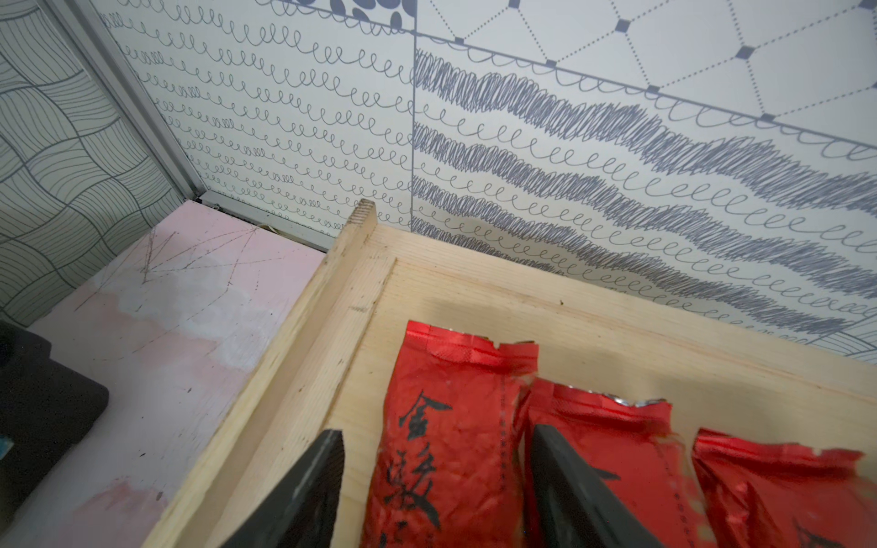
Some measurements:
Of the right or left border of the picture, which does the red tea bag at (622, 438) sit nearer to?
right
If x were measured rightward from the left edge, which of the red tea bag at (622, 438) and the image centre would have the higher x, the centre or the object?
the object
